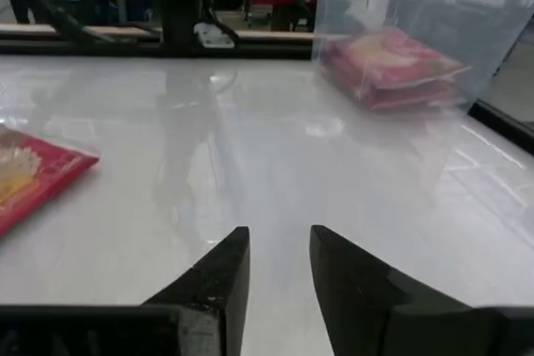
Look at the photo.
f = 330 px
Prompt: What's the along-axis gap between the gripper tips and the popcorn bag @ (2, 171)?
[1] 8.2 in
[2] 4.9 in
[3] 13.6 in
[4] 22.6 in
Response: [2] 4.9 in

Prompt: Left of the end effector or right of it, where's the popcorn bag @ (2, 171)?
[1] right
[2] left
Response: [2] left

